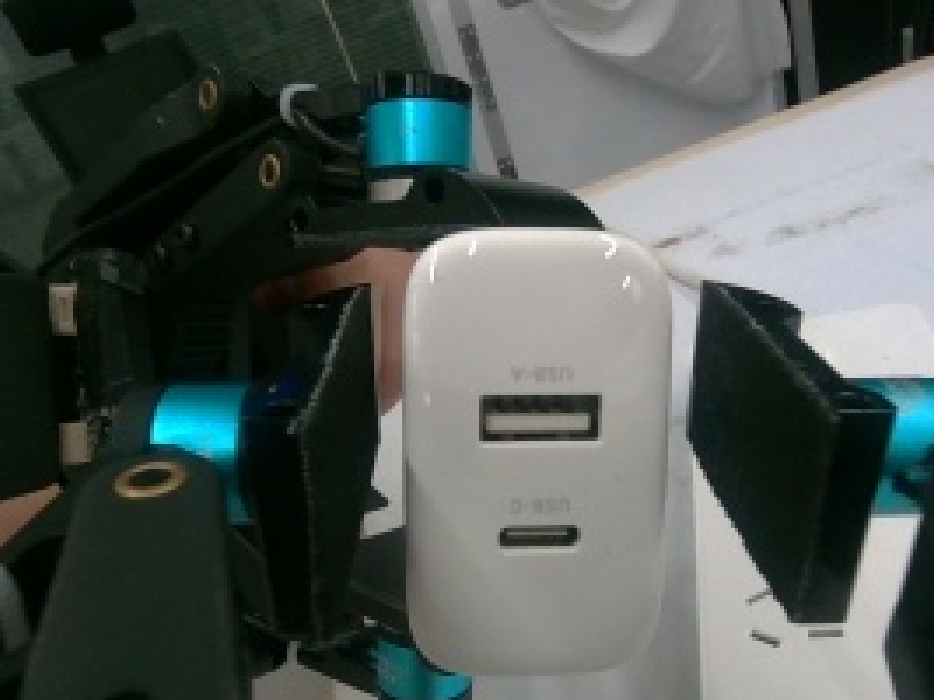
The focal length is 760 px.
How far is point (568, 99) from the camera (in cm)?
183.5
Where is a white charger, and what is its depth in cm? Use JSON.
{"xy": [585, 400], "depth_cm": 9.5}
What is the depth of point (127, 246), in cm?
14.6
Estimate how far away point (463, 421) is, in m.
0.093
